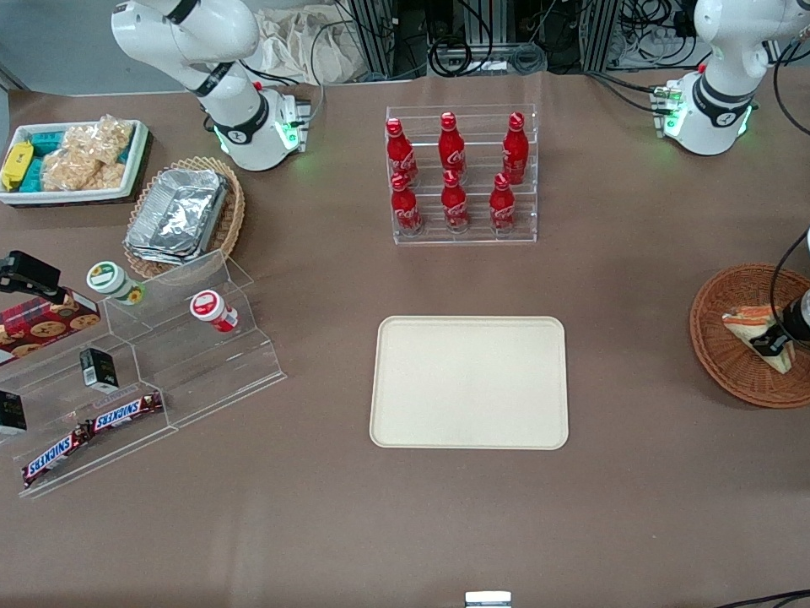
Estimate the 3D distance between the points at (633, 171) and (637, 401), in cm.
52.2
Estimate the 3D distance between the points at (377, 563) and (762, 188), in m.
1.09
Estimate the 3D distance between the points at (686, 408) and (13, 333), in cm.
118.2
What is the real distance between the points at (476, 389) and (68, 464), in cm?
77.8
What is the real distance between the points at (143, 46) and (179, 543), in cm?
87.6
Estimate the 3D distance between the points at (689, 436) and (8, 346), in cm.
120.5
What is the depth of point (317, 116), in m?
1.34
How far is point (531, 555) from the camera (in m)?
0.96
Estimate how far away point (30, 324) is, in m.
0.93
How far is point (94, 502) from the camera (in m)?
1.02
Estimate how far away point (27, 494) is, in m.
1.02
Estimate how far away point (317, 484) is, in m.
1.02
